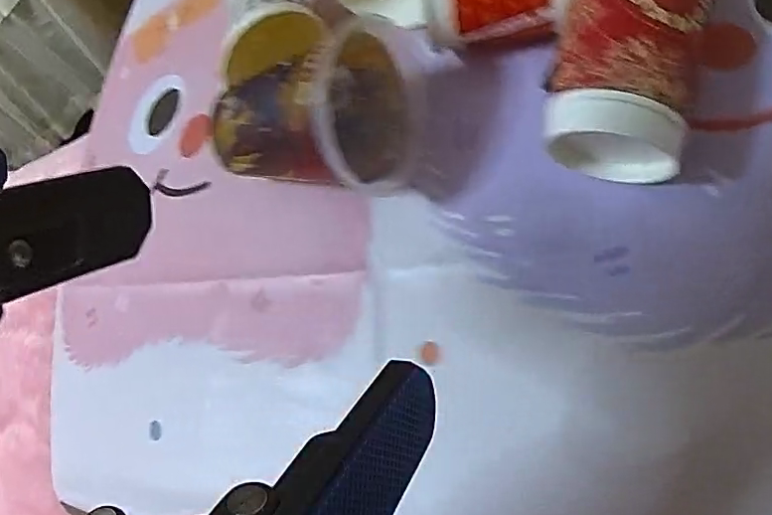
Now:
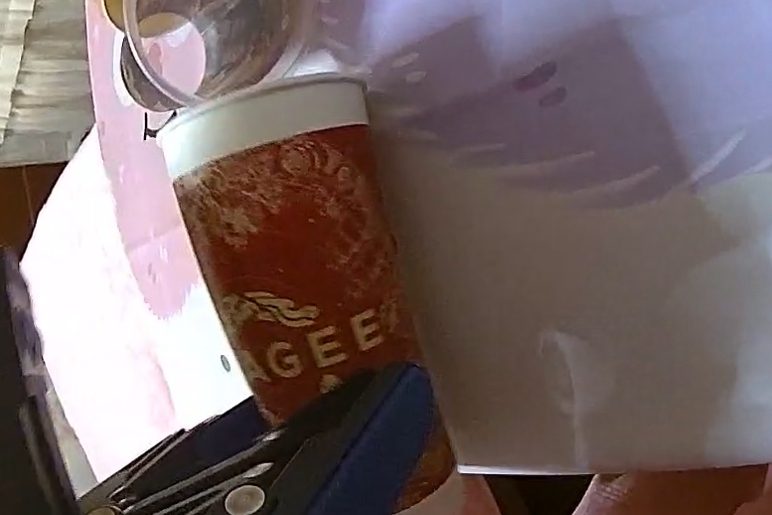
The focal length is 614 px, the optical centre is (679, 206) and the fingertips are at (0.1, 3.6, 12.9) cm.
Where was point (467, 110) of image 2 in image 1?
[545, 266]
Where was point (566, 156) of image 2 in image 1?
[619, 312]
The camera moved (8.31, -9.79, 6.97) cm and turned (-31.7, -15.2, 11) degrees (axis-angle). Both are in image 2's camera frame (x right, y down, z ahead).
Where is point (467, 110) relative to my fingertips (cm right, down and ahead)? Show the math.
Same point in image 1: (545, 266)
Lens distortion: small
Corrected for the turn = (545, 266) rotated by (31.7, 15.2, -11) degrees = (688, -81)
Shift in x = 688 − 467 = 221 px
Pixels from centre = 688 − 679 = 9 px
Depth = (focal length × move right − pixels from centre × move ahead) ÷ shift = (614 × 8.31 − 9 × 6.97) ÷ 221 = (5102.34 − 62.73) ÷ 221 = 5039.61 ÷ 221 = 22.8 cm
Right of the camera ≈ -8.3 cm
Down from the camera ≈ -3.7 cm
Offset = (right, down, depth) − fingertips = (-8.3, -3.7, 22.8) − (0.1, 3.6, 12.9) = (-8.4, -7.3, 9.9) cm
If I closed now, would that point be between the fingertips? no
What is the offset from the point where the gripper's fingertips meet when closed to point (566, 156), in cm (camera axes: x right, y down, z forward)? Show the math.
Same point in image 1: (619, 312)
Lens distortion: small
Corrected for the turn = (619, 312) rotated by (31.7, 15.2, -11) degrees = (776, -48)
Shift in x = 776 − 566 = 210 px
Pixels from centre = 776 − 679 = 97 px
Depth = (focal length × move right − pixels from centre × move ahead) ÷ shift = (614 × 8.31 − 97 × 6.97) ÷ 210 = (5102.34 − 676.09) ÷ 210 = 4426.25 ÷ 210 = 21.1 cm
Right of the camera = (x − centre x) × depth ÷ focal length = (566 − 679) × 21.1 ÷ 614 = -3.9 cm
Down from the camera = (y − centre y) × depth ÷ focal length = (156 − 206) × 21.1 ÷ 614 = -1.7 cm
Offset = (right, down, depth) − fingertips = (-3.9, -1.7, 21.1) − (0.1, 3.6, 12.9) = (-4.0, -5.3, 8.2) cm
If I closed now, would that point be between the fingertips? no
